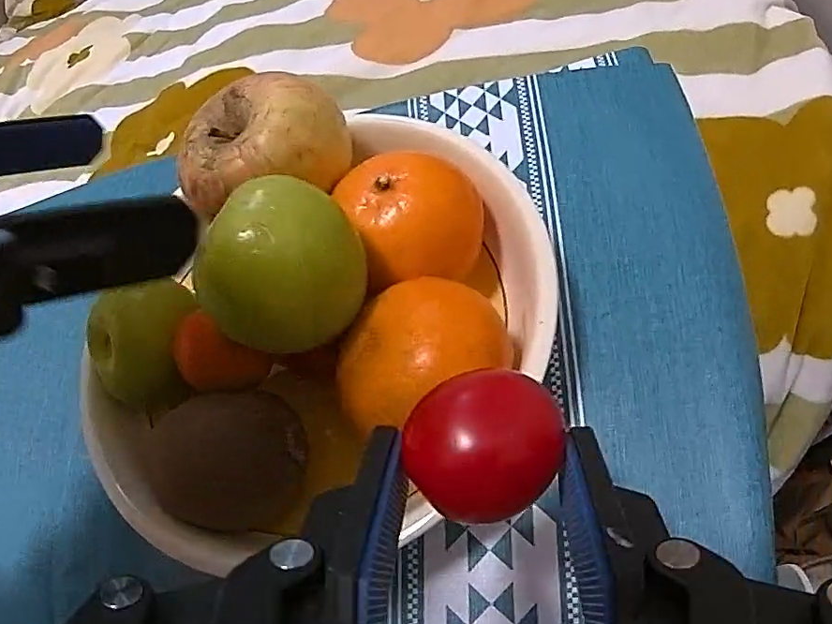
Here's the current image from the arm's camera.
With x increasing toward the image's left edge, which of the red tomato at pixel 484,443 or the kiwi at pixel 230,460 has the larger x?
The kiwi
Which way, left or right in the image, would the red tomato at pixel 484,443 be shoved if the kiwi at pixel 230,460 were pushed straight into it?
Right
